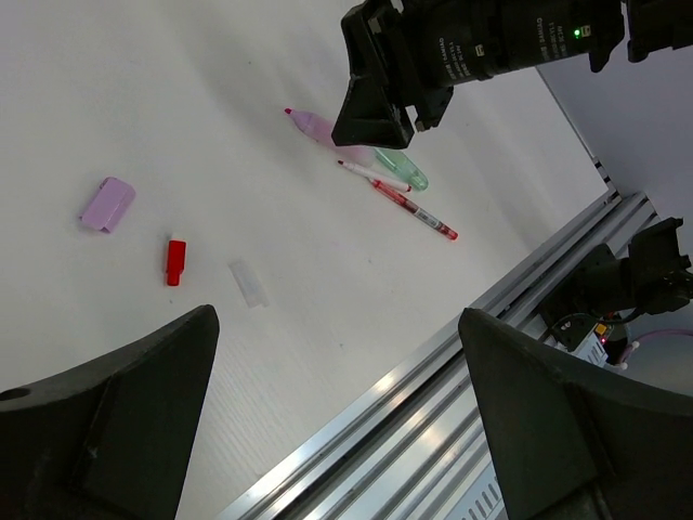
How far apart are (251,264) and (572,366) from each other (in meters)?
0.29

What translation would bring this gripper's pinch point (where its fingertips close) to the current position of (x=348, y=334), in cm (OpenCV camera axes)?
(0.2, 4.4, 23.0)

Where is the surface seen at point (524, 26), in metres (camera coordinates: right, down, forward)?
(0.101, -0.136, 0.239)

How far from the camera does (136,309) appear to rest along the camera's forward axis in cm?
30.4

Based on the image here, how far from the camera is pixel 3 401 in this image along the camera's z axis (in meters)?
0.07

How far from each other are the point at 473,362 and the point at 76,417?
0.11 meters

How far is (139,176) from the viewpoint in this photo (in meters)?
0.33

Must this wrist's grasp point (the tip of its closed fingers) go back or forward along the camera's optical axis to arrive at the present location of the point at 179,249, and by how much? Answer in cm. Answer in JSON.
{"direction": "forward", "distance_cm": 17.0}

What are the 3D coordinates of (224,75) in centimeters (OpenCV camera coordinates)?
(-11.7, -17.9, 39.8)

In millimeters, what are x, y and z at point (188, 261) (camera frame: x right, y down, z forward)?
(-125, -2, 331)

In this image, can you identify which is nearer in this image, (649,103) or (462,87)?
(462,87)

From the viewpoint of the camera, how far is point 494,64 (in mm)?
262

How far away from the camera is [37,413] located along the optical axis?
0.06m

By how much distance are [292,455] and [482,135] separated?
0.46 meters

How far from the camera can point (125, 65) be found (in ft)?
1.16

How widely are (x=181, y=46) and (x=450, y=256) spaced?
340mm

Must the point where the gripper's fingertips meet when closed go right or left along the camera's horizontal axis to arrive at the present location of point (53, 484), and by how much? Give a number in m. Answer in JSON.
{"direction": "left", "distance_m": 0.044}

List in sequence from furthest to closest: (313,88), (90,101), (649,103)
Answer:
(649,103), (313,88), (90,101)

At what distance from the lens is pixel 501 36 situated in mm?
250

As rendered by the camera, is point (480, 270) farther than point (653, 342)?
No

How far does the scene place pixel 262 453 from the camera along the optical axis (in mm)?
316

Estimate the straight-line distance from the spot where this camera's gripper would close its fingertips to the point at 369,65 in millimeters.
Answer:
200

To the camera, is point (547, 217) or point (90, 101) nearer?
point (90, 101)

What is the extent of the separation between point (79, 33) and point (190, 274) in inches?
8.75

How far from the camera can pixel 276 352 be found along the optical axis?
0.34 meters

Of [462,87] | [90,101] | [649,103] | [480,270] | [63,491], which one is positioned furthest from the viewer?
[649,103]

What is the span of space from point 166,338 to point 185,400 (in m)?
0.02
